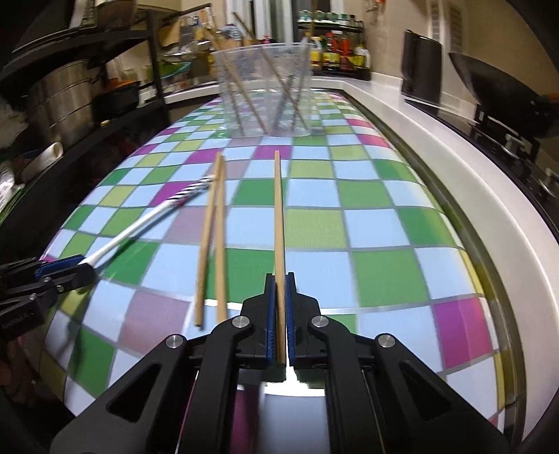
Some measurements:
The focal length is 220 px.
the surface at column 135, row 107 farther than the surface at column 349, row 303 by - 55.3cm.
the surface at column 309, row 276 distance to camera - 13.5cm.
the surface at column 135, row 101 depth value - 64.9cm.
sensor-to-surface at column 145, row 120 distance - 85.3cm.
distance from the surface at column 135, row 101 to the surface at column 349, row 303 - 103.9cm.
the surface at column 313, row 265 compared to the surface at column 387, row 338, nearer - The surface at column 387, row 338.
